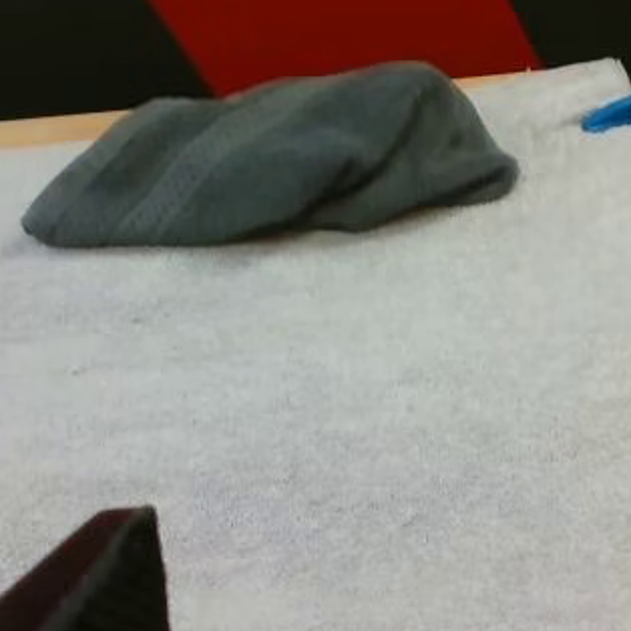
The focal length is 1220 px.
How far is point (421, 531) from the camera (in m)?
0.522
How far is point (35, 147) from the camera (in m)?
0.801
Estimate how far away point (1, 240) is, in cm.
72.0
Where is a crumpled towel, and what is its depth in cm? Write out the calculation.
Position in the image: (278, 153)
Edges: (35, 199), (488, 130)
Apparent span = sqrt((488 - 35)^2 + (199 - 130)^2) = 458 px
Real span ≈ 26.7 cm
Distance = focal length * real span / apparent span = 1220 * 26.7 / 458 = 71.1 cm
